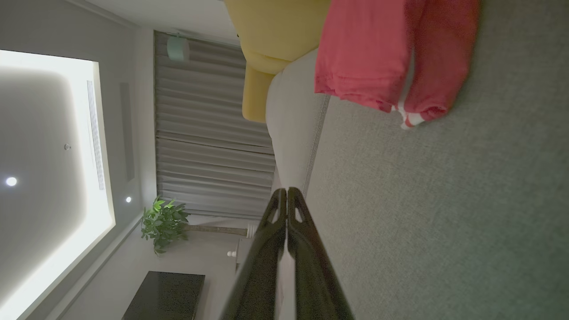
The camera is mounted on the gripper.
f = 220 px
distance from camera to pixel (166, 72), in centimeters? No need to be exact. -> Somewhere near 323 centimeters.
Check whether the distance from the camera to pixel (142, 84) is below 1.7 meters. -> No.
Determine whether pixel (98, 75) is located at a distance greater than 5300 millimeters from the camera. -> No.
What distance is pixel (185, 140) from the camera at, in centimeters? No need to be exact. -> Roughly 364 centimeters.
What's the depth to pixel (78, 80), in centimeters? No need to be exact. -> Its depth is about 236 centimeters.
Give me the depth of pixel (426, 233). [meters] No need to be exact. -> The camera is 0.14 meters from pixel (426, 233).
